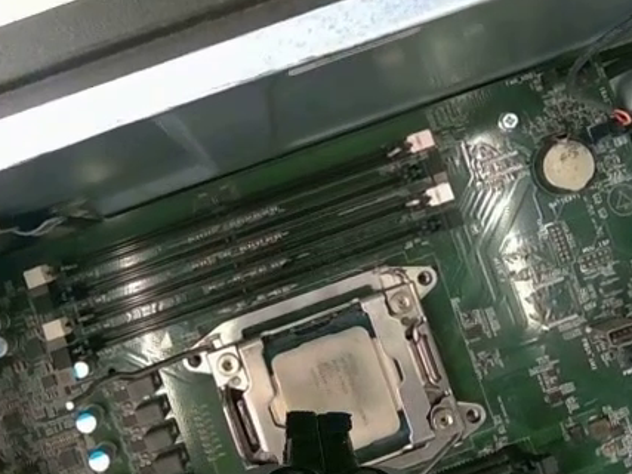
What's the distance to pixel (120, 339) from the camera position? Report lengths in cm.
22.3 centimetres

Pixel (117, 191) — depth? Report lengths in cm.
21.1 centimetres

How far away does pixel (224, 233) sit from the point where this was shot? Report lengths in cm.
22.5 centimetres

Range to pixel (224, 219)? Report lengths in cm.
22.5 centimetres

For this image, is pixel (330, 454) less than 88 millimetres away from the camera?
No

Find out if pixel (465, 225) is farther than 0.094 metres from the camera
Yes

